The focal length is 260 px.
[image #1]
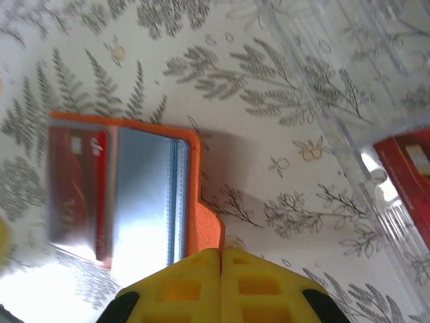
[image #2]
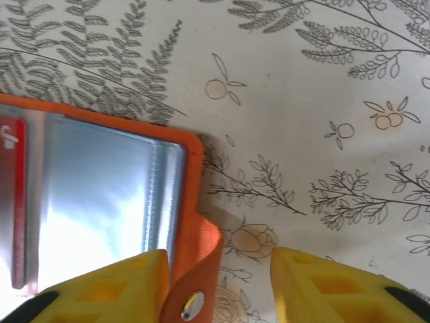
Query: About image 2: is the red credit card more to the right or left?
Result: Left
